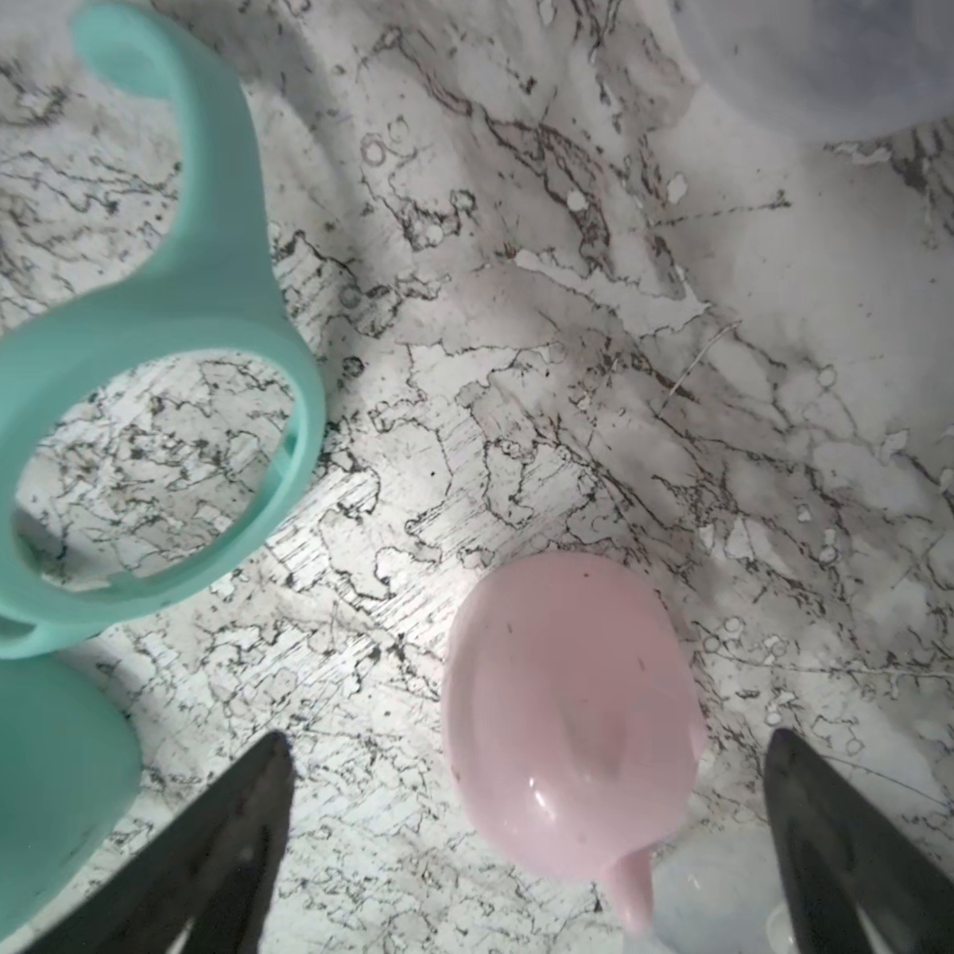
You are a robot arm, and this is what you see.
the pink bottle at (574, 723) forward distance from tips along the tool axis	1.2 centimetres.
